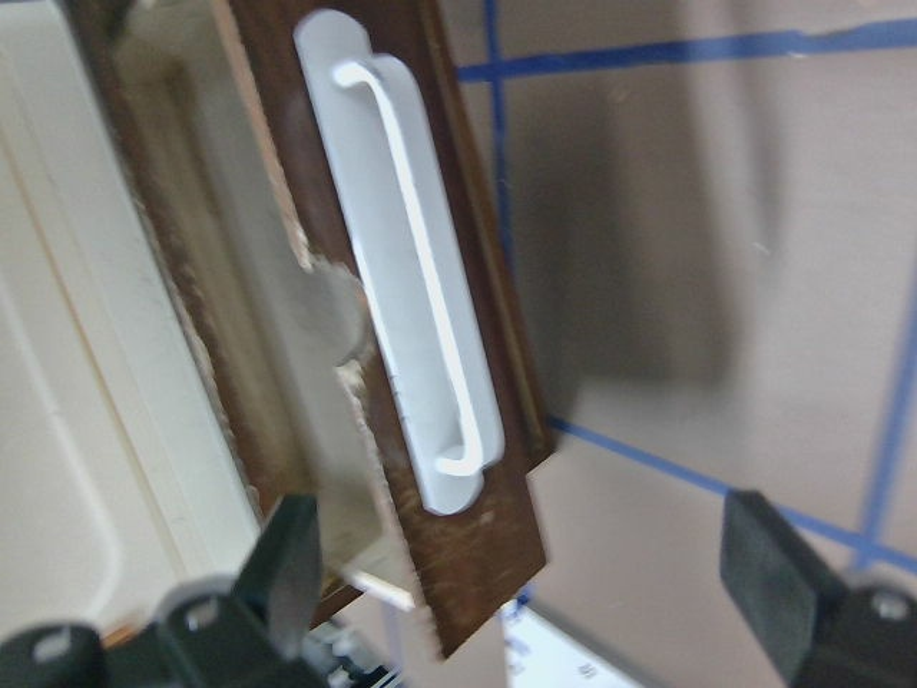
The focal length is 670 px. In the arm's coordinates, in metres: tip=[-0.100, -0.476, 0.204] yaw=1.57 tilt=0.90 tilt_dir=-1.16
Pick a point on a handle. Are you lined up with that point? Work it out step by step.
Handle: at (370, 113)
Going straight down, the gripper lands at: (893, 260)
Error right in the image ≈ -0.138 m
Error up in the image ≈ 0.062 m
Image right, in the arm's axes = (cos(yaw), sin(yaw)) = (cos(1.57), sin(1.57)) = (0.001, 1.000)
Image up, in the arm's axes = (-sin(yaw), cos(yaw)) = (-1.000, 0.001)
Move = error right × image right + error up × image up = -0.138 × (0.001, 1.000) + 0.062 × (-1.000, 0.001) = (-0.062, -0.138) m
Goal = tip + move = (-0.100, -0.476) + (-0.062, -0.138) = (-0.162, -0.614) m
Distance to move = √((-0.062)² + (-0.138)²) = 0.151 m
Lined up (within 0.02 m)? 0.151 ≥ 0.02, so no
